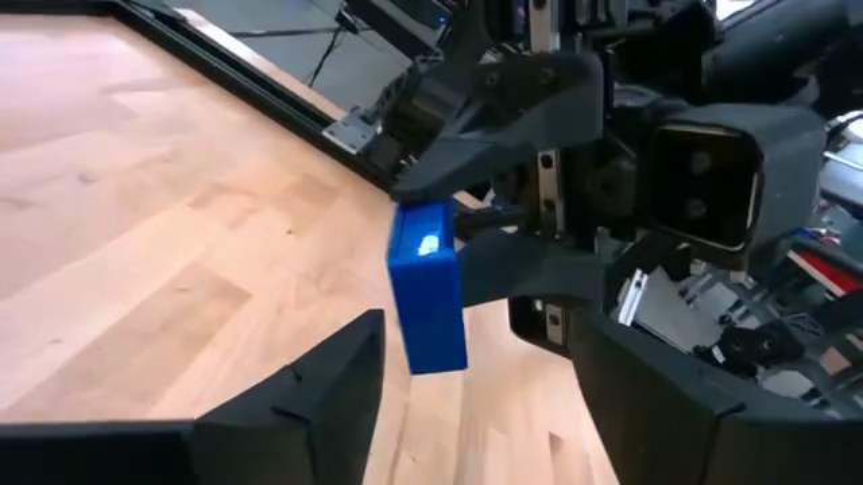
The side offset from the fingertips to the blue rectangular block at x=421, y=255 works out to 1.3 cm to the left.
